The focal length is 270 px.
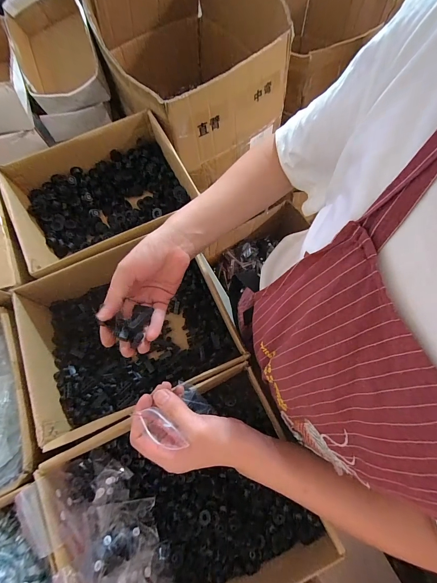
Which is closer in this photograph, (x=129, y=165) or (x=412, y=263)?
(x=412, y=263)

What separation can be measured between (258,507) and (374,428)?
280 millimetres

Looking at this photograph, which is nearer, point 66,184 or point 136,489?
point 136,489

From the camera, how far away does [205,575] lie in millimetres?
365

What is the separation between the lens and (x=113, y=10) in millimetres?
716

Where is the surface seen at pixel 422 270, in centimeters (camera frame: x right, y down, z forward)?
(12.3, -1.2, 16.3)

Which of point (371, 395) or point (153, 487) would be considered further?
point (153, 487)

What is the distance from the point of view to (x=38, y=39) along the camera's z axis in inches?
26.70

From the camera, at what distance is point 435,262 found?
0.158 meters

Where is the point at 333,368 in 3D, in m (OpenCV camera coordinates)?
(0.096, 0.065, 0.224)

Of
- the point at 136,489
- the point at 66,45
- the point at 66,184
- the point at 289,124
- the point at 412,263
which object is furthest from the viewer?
the point at 66,45

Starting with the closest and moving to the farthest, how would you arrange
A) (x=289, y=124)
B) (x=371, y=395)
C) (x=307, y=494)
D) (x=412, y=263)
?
1. (x=412, y=263)
2. (x=371, y=395)
3. (x=307, y=494)
4. (x=289, y=124)

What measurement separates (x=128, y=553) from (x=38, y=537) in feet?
0.403

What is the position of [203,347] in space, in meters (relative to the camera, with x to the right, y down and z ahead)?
(-0.027, 0.100, 0.477)

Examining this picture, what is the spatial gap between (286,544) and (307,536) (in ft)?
0.105

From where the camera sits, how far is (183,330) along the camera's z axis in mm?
512

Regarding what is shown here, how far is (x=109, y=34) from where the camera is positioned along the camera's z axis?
0.777 m

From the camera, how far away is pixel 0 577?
321 millimetres

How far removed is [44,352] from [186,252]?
30.5cm

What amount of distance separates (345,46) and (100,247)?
2.733 feet

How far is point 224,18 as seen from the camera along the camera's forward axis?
841 mm

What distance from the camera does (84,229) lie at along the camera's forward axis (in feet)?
1.901

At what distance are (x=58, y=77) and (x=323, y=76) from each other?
0.722 meters
